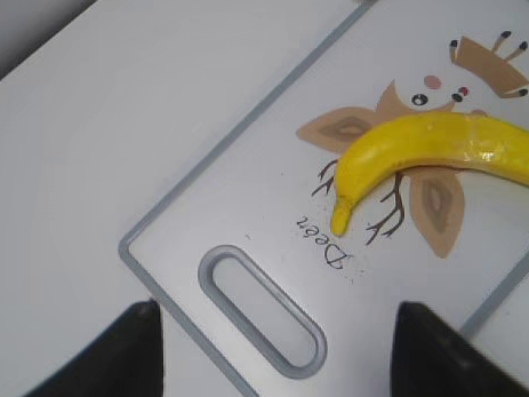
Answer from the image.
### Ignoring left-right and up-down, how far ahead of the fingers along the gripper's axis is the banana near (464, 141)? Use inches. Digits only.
10.3

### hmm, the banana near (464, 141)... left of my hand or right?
right

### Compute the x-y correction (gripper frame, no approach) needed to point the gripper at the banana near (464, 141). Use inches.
right by 5.0; down by 0.9

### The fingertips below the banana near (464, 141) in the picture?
yes

